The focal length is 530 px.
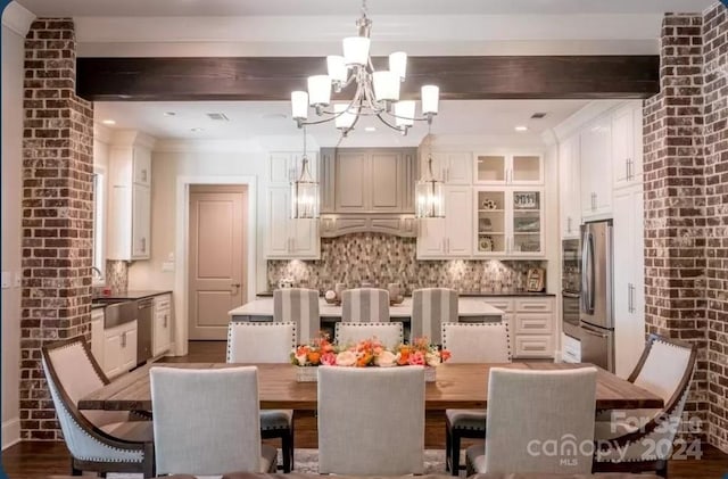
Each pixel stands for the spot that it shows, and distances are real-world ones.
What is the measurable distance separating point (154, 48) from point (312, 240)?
3437 mm

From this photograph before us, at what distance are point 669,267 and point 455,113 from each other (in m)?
2.69

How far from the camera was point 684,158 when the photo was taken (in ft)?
12.1

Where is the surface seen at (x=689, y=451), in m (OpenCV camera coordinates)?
(2.17, 1.41, 3.52)

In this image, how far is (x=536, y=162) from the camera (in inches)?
270

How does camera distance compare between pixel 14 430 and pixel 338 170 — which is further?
pixel 338 170

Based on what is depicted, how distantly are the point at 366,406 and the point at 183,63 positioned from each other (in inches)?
116

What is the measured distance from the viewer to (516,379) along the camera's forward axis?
203 cm

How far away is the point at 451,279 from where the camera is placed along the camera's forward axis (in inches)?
279

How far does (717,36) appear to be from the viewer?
11.7 ft

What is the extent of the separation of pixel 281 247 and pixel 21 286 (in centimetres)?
343

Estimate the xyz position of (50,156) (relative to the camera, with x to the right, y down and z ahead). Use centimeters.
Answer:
(-223, -59, 375)

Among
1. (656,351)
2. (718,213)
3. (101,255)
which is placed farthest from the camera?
(101,255)

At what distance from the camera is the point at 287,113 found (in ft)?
18.2

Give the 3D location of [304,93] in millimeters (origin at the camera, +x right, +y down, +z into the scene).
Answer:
(-345, -841, 3049)

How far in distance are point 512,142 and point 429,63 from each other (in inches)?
129

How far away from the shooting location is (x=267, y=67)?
383 cm

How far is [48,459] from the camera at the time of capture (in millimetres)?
3395

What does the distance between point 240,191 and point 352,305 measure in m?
4.28

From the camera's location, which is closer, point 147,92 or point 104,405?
point 104,405

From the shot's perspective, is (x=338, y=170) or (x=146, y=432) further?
(x=338, y=170)

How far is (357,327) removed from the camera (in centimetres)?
338

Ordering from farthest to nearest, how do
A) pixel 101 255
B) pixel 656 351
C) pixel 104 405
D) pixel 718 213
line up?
1. pixel 101 255
2. pixel 718 213
3. pixel 656 351
4. pixel 104 405
